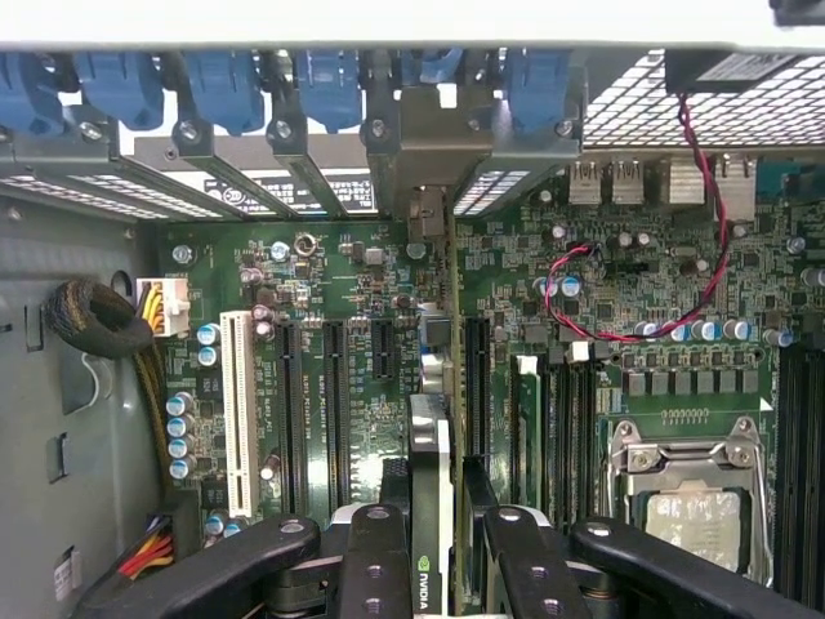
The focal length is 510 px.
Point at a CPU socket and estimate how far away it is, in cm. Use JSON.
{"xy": [694, 493], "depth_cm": 22.4}
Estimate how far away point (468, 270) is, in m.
0.222
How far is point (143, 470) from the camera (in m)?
0.212
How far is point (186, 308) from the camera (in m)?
0.211
